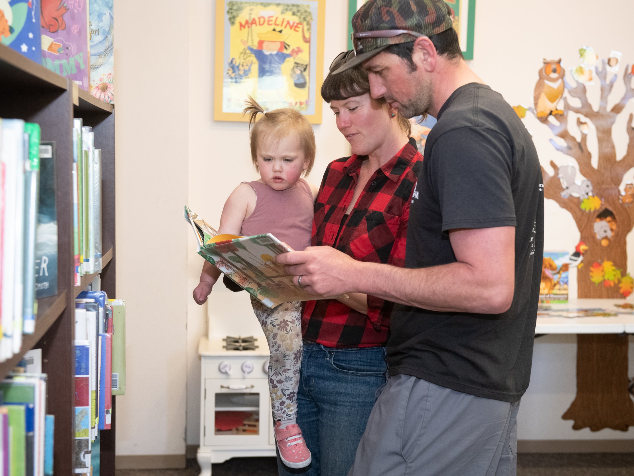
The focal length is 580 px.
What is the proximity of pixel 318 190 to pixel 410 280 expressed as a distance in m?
0.83

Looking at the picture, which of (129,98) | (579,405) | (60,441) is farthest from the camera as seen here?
(579,405)

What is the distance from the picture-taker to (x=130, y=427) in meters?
3.07

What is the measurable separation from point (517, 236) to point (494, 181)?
0.65 feet

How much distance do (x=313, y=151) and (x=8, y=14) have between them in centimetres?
106

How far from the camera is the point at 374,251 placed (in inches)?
60.3

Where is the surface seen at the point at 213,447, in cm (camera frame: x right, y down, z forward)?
(-52, 105, 288)

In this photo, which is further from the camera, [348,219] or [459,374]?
[348,219]

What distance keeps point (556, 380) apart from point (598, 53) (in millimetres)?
1907

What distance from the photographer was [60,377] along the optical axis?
3.53 feet

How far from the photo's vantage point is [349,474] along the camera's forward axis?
1.41 m

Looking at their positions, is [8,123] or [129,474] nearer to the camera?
[8,123]

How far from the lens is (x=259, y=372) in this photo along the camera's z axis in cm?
286

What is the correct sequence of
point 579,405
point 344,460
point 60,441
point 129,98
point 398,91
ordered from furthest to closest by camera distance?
point 579,405 > point 129,98 > point 344,460 > point 398,91 > point 60,441

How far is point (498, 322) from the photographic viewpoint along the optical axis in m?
1.24

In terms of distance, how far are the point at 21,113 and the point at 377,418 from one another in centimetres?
99

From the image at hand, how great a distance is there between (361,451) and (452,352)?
35 cm

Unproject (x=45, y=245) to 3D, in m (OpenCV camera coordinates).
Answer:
(-0.49, 0.01, 1.02)

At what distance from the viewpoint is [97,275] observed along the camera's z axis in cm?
164

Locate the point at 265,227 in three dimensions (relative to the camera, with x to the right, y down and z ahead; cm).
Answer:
(-17, -3, 185)

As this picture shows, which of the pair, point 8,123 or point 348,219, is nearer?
point 8,123

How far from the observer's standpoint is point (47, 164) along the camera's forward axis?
997 millimetres

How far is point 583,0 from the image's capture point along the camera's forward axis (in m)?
3.30
